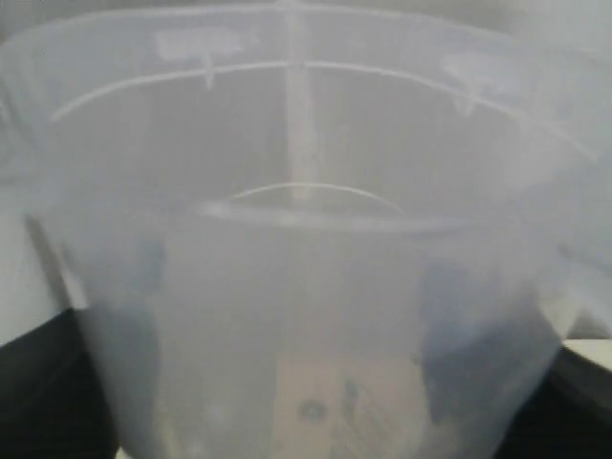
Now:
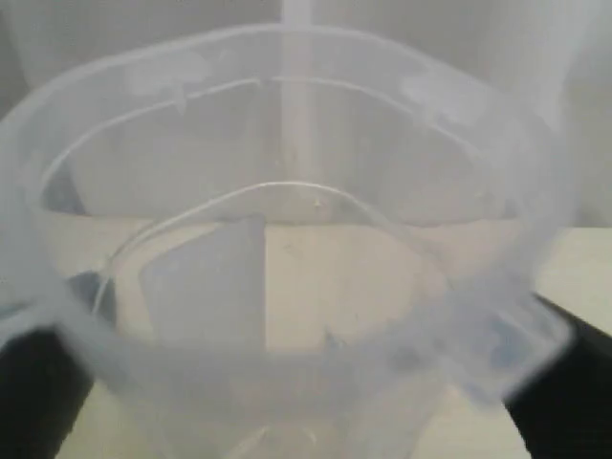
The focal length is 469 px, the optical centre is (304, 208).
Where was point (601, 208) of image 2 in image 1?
out of view
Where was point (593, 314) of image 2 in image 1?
out of view
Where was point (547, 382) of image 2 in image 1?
on the gripper
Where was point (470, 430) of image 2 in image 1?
out of view
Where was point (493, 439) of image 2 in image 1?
out of view
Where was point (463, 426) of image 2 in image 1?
out of view
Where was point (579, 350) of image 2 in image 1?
on the gripper
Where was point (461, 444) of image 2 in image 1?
out of view
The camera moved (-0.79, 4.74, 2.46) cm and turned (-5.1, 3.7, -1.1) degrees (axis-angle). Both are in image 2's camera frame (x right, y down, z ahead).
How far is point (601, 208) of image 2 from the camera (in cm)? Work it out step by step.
Same point in image 1: out of view, so can't triangulate
Depth ≈ 31.1 cm
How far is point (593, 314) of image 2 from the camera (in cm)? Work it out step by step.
Same point in image 1: out of view, so can't triangulate
Depth ≈ 25.5 cm
